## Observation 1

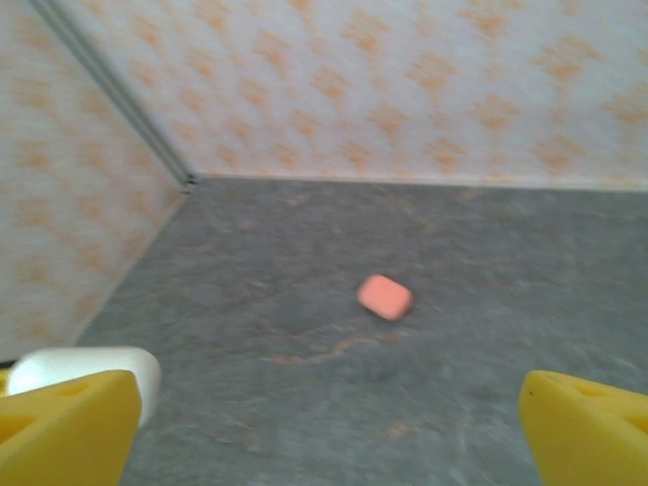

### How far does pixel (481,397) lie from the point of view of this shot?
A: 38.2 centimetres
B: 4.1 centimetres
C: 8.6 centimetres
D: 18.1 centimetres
A

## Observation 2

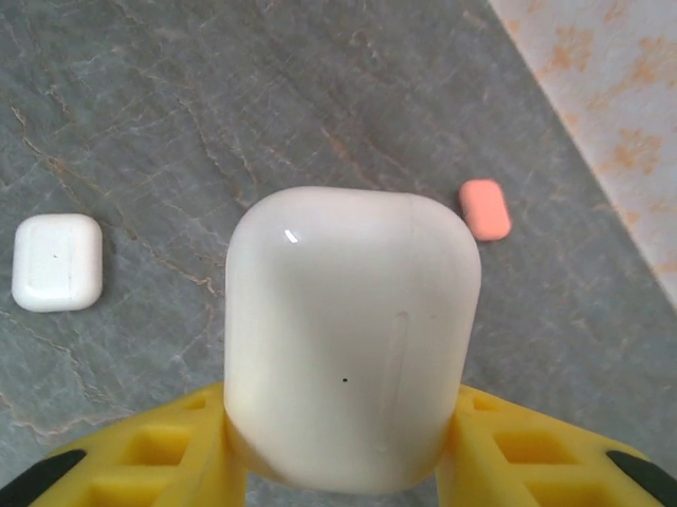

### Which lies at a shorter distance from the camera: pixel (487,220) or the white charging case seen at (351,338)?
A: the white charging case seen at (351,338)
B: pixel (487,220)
A

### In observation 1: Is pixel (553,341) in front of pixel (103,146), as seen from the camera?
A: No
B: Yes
B

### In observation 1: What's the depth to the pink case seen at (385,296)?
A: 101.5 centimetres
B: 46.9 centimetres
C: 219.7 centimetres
B

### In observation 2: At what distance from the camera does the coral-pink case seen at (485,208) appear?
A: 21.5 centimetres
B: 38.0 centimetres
B

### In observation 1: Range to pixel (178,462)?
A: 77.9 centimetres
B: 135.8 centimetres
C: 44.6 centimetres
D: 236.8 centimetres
C

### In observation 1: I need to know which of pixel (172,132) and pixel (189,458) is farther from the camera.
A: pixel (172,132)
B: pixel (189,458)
A

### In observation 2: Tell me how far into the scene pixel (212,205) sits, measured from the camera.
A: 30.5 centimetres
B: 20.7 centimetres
A

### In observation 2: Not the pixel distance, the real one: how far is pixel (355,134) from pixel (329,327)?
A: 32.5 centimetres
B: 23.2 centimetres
A

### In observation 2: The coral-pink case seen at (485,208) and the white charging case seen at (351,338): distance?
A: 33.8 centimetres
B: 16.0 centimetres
A

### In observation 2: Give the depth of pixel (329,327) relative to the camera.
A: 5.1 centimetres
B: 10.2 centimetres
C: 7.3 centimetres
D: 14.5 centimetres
C

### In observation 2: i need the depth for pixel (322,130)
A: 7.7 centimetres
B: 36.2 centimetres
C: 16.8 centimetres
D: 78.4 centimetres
B

